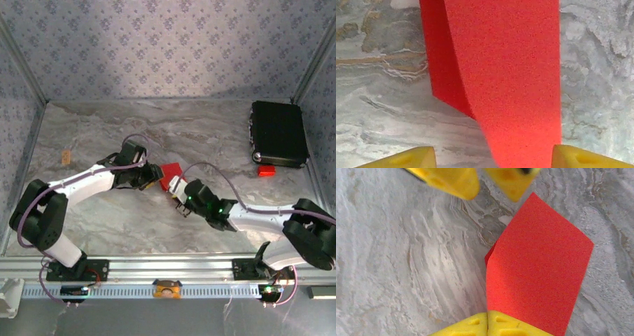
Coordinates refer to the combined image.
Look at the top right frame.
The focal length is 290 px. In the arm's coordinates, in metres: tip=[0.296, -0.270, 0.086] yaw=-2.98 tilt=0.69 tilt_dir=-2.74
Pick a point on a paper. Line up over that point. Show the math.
Paper: pixel (499, 25)
Spot straight below the gripper: (406, 91)
Error right in the picture ≈ 0.053 m
Error up in the picture ≈ 0.029 m
Picture right, in the arm's axes = (cos(yaw), sin(yaw)) = (cos(-2.98), sin(-2.98)) = (-0.987, -0.161)
Picture up, in the arm's axes = (-sin(yaw), cos(yaw)) = (0.161, -0.987)
Move = error right × picture right + error up × picture up = 0.053 × (-0.987, -0.161) + 0.029 × (0.161, -0.987) = (-0.048, -0.037) m
New position = tip + move = (0.296, -0.270) + (-0.048, -0.037) = (0.248, -0.307) m
Length of the move = √((-0.048)² + (-0.037)²) = 0.061 m
Lined up before moving (within 0.02 m)? 0.061 ≥ 0.02, so no
